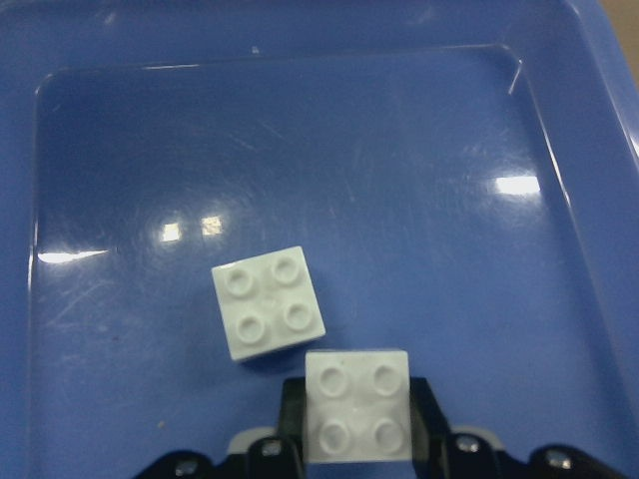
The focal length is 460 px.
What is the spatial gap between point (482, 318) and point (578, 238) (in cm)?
5.7

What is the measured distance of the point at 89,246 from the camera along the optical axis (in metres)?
0.176

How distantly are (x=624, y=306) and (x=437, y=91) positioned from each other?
0.390 feet

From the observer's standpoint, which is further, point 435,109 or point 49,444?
point 435,109

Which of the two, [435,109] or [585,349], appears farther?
[435,109]

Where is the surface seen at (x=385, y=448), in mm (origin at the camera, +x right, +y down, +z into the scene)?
(19, 62, 137)

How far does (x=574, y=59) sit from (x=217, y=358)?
190mm

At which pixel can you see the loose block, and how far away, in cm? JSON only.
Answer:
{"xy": [268, 301], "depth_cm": 15.7}

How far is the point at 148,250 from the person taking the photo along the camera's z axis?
17.7 centimetres

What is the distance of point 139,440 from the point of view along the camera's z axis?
15.7 centimetres

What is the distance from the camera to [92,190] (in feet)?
0.599

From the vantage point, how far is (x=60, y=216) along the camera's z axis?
0.178 meters

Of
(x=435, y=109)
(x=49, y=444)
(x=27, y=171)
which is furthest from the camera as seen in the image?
(x=435, y=109)

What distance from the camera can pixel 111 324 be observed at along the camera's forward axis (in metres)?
0.168

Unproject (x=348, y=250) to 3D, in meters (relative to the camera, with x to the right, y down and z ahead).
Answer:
(0.011, 0.005, 0.185)

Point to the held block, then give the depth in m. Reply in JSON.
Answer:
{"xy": [357, 406], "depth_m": 0.141}

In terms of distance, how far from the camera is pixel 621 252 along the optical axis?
0.181 m

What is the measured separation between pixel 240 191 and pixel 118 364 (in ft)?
0.258

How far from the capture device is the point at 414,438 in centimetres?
13.9
